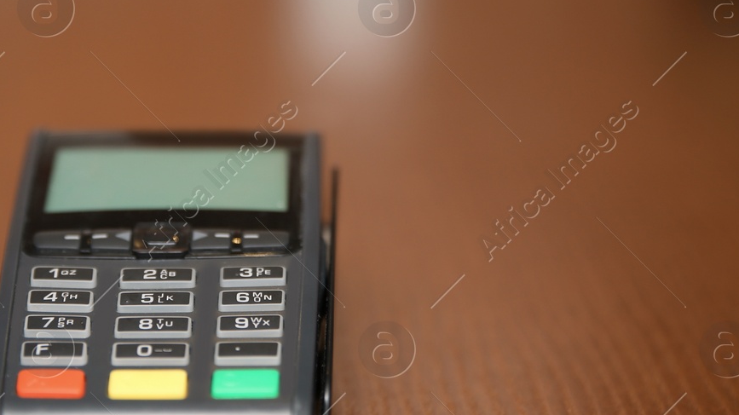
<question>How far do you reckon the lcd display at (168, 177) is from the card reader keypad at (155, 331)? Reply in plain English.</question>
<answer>As the crow flies, the lcd display at (168, 177) to the card reader keypad at (155, 331) is 48 mm.</answer>
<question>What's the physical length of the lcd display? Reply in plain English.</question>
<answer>Tip to tip, the lcd display measures about 55 mm.</answer>
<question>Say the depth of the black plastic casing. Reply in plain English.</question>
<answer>The photo places the black plastic casing at a depth of 308 mm.</answer>
